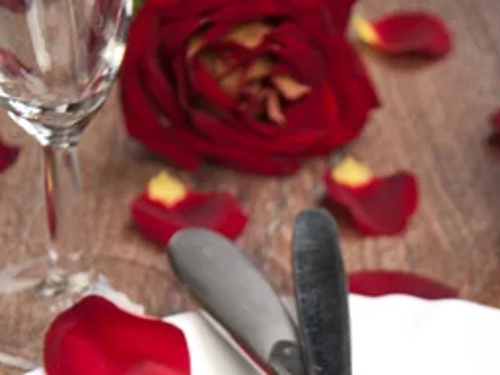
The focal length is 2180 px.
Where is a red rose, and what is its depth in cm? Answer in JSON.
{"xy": [244, 70], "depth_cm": 72.0}
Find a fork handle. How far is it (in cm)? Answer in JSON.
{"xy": [325, 333], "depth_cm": 57.9}
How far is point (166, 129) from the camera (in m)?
0.72
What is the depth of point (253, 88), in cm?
72.2
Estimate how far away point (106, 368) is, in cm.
57.6
